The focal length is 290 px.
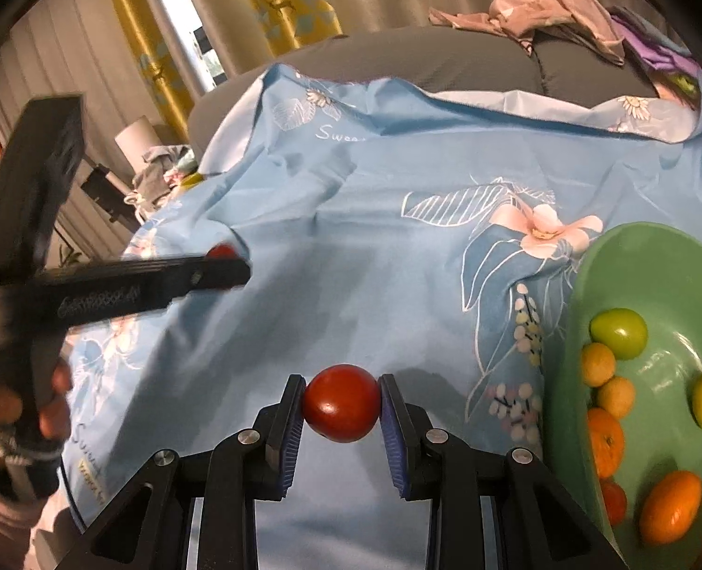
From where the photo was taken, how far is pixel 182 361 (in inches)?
8.65

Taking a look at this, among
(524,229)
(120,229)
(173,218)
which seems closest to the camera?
(524,229)

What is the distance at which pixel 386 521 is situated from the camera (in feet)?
0.35

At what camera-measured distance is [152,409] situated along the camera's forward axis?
0.602 ft

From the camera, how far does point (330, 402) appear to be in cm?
9.7

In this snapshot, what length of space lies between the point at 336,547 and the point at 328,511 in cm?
2.9

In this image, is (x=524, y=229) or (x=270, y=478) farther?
(x=524, y=229)

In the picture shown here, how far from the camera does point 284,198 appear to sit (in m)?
0.32

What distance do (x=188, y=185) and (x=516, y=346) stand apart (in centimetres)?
77.3

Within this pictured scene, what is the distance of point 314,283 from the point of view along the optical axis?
0.25 m

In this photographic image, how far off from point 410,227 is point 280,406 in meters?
0.19

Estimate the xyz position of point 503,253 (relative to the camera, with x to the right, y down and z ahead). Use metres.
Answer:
(0.101, -0.022, 0.171)

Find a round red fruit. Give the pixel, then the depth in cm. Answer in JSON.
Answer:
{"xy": [341, 403], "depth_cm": 9.6}

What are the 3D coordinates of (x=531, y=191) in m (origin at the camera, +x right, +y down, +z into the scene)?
(0.176, -0.094, 0.232)

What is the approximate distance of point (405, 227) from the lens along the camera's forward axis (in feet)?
0.80

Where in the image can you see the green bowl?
(643, 267)

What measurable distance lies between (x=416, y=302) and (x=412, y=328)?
0.075 feet

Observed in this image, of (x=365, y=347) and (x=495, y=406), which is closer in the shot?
(x=495, y=406)

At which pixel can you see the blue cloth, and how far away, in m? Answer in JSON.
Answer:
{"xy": [389, 212], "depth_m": 0.246}

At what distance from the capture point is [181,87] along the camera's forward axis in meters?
0.76
